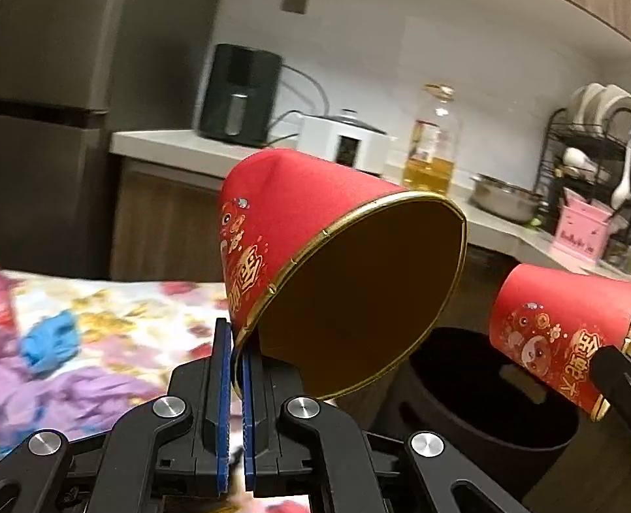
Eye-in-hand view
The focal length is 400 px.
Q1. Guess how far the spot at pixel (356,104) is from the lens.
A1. 131.1 cm.

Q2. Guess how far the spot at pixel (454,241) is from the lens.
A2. 11.9 cm.

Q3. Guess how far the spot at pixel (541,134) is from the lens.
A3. 132.1 cm.

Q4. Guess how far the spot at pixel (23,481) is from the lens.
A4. 4.8 cm.

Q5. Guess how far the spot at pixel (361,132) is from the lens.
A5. 104.0 cm.

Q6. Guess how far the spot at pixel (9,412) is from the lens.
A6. 18.9 cm.

